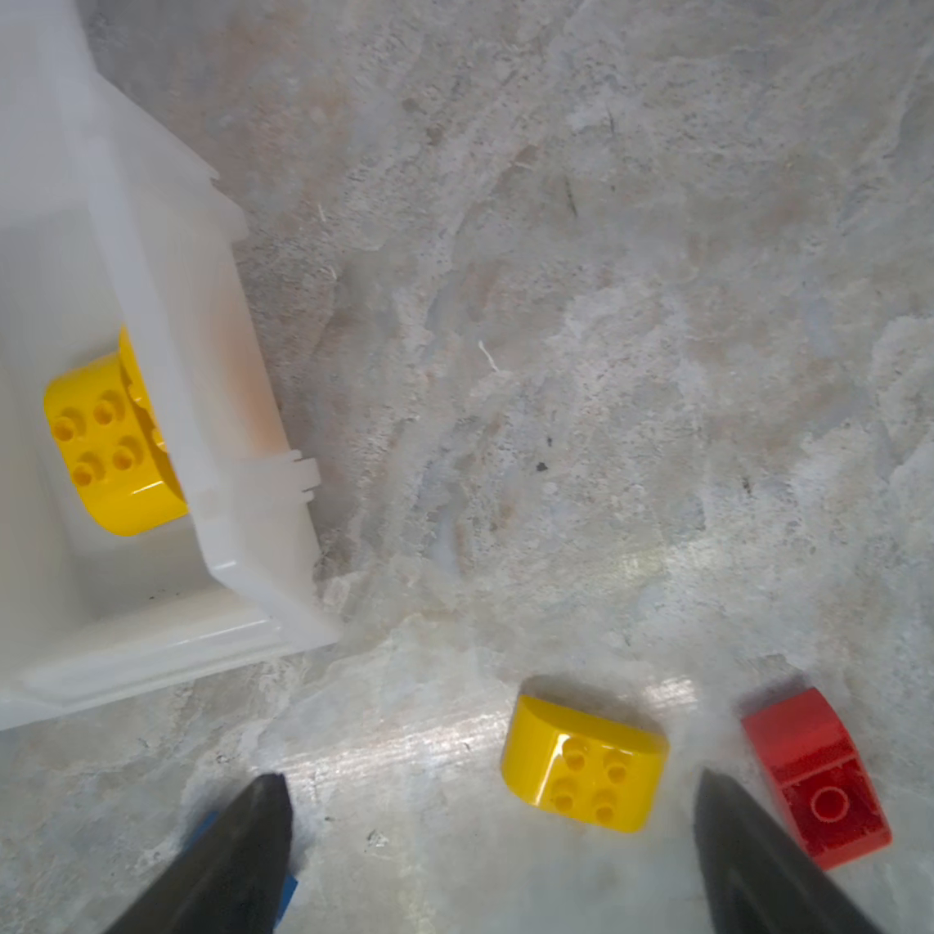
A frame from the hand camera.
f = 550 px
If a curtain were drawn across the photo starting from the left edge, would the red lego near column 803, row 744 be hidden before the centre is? no
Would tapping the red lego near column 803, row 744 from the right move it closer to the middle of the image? yes
